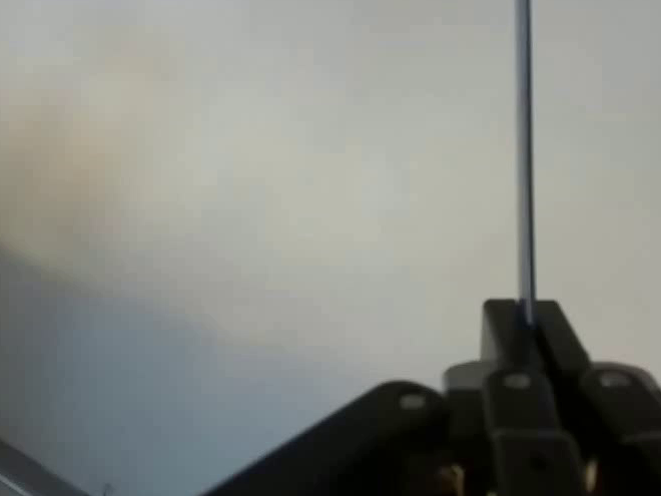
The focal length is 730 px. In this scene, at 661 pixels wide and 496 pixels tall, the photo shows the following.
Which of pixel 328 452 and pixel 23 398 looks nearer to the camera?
pixel 328 452

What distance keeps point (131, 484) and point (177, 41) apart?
1.120 ft

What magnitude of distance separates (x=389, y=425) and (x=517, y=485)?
0.026 meters

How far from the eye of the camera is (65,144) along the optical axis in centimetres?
61.7

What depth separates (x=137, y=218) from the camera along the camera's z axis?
1.914 feet

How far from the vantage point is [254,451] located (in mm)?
534

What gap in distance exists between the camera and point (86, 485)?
59.4cm

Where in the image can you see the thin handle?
(524, 97)

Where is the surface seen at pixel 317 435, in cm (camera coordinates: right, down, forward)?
(-0.2, 2.8, 11.0)

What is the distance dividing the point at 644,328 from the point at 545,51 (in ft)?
0.594

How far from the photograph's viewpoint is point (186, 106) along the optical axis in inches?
22.32

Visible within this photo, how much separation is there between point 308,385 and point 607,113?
26.8 cm

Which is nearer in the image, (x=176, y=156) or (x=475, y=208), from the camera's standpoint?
(x=475, y=208)

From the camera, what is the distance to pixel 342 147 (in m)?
0.511

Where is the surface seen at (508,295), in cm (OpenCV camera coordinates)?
(11.4, 3.0, 46.1)

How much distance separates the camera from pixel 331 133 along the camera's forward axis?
51.5cm

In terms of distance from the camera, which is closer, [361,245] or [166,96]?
[361,245]

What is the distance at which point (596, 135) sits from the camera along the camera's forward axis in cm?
44.0
